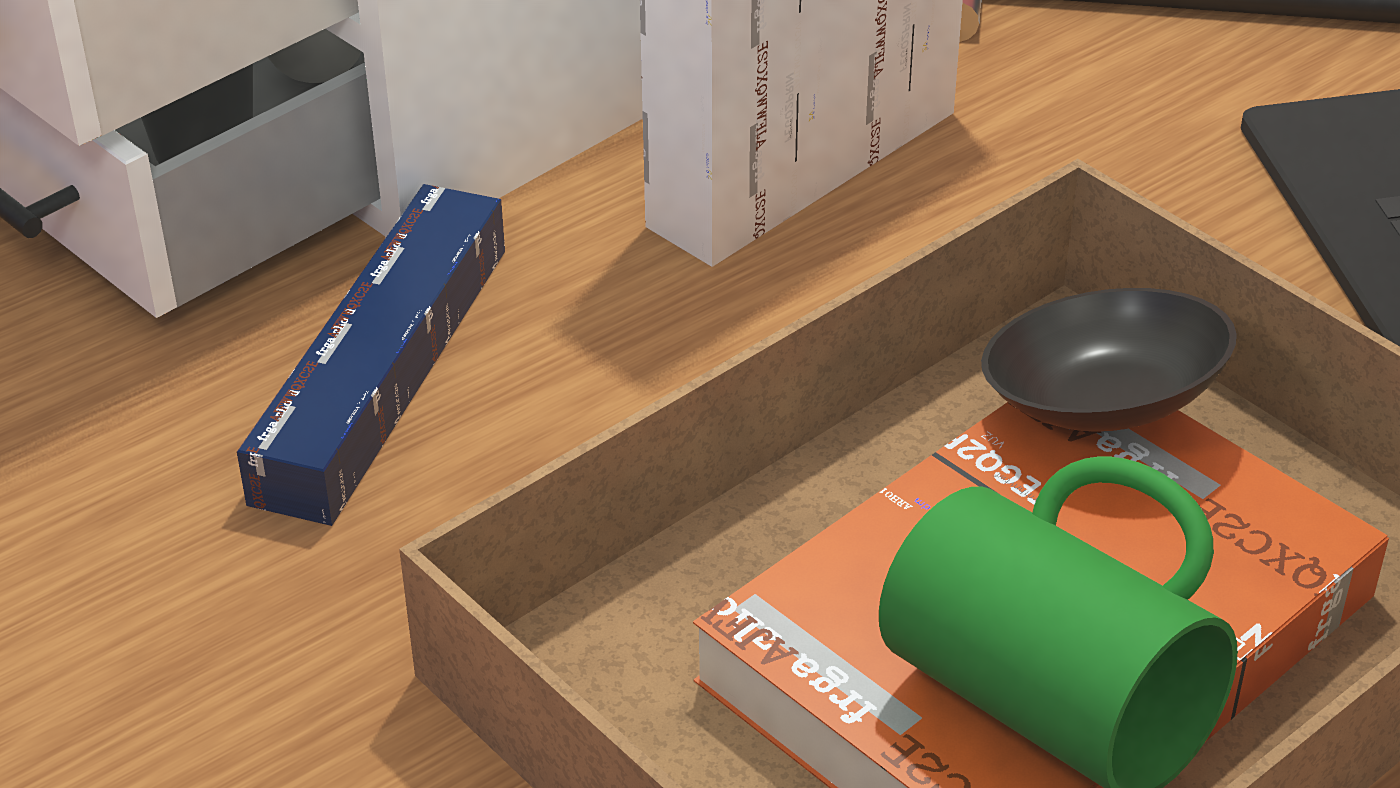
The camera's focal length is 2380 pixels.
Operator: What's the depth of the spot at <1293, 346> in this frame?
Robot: 108.1 centimeters
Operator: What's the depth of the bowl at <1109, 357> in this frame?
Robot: 108.0 centimeters
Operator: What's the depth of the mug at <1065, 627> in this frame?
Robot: 85.7 centimeters
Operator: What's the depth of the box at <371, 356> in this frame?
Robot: 109.9 centimeters
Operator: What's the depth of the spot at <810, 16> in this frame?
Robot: 116.2 centimeters
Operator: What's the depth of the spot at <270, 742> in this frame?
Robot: 97.0 centimeters
